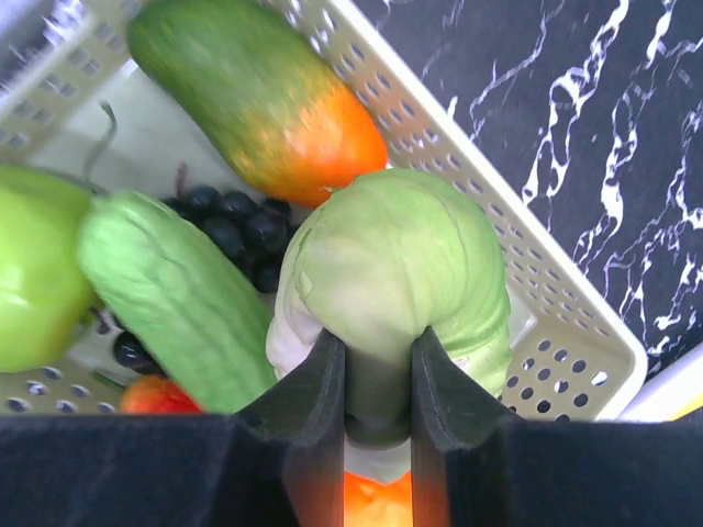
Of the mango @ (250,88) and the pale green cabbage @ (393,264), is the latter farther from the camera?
no
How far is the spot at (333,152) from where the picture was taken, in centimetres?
Roughly 20.7 cm from the viewpoint.
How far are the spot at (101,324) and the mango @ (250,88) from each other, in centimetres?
Roughly 14.4 cm in a straight line.
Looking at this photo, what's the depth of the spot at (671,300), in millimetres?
324 mm.
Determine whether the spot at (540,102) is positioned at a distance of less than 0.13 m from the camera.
no
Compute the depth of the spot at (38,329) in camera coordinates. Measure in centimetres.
17.9 cm from the camera.
